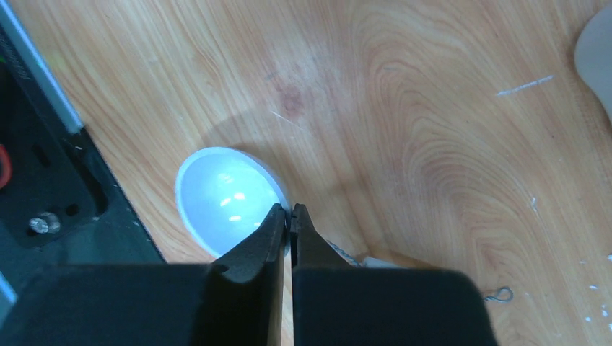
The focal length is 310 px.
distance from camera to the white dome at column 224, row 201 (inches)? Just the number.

6.5

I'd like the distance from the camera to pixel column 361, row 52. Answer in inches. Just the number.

5.6

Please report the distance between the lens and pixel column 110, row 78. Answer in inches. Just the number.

6.6

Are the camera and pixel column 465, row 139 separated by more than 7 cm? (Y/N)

Y

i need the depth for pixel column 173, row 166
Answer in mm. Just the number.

174

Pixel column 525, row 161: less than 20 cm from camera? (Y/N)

Y

